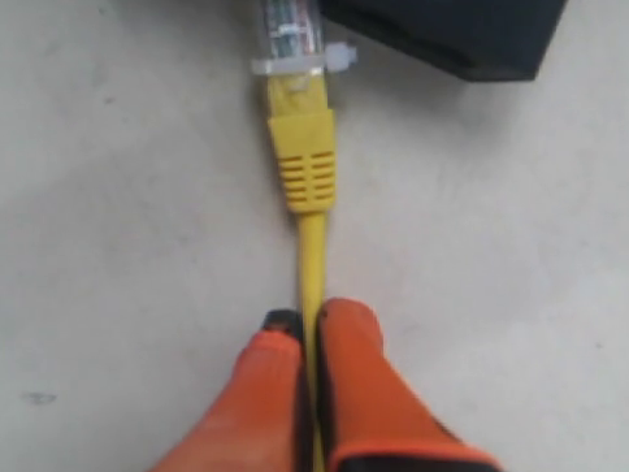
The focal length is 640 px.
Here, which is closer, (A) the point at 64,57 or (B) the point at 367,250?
(A) the point at 64,57

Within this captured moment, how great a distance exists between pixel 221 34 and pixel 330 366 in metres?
0.063

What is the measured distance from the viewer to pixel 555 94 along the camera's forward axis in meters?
0.135

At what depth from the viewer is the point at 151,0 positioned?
0.112 m

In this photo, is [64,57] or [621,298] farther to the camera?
[621,298]

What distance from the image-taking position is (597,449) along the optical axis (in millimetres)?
155

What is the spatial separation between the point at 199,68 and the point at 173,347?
54 millimetres

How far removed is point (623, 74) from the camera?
0.138m

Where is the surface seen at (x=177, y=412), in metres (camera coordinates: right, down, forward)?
(-0.027, 0.034, 0.129)

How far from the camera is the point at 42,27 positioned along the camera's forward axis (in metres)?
0.109

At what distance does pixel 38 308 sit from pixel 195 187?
0.036 meters

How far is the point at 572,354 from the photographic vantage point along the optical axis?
0.148 meters

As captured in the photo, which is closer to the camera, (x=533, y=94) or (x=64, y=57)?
(x=64, y=57)

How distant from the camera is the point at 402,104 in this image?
0.127 metres

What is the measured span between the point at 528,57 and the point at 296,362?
6.3cm

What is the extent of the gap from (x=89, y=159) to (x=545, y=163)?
0.093m

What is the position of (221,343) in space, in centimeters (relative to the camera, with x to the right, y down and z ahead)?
(-1.8, 2.1, 12.8)

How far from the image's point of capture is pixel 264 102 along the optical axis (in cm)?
12.0

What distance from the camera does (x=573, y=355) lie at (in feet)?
0.487

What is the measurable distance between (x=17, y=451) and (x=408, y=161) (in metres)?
0.093

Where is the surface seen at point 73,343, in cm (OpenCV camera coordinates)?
(-4.5, 2.0, 12.1)
